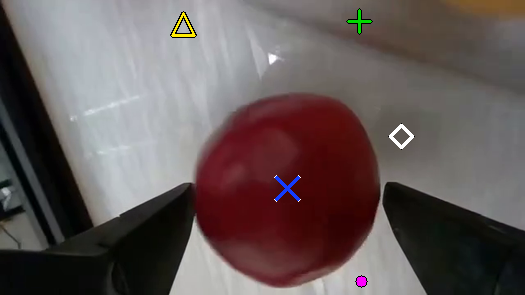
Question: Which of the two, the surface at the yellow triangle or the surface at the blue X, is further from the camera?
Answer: The surface at the yellow triangle.

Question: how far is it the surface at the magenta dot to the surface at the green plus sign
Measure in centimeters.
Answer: 14.0 centimeters.

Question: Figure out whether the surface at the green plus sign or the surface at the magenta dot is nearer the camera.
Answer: The surface at the green plus sign.

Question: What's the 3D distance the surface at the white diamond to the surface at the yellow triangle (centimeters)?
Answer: 12.3 centimeters.

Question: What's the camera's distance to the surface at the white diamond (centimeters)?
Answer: 12.9 centimeters.

